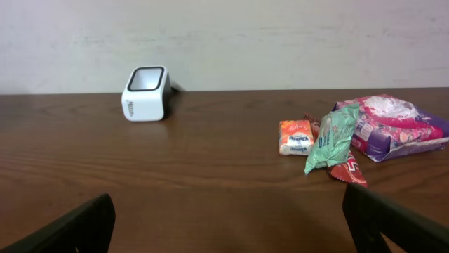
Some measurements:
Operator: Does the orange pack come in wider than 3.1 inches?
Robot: No.
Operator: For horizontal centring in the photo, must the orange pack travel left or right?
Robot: Left.
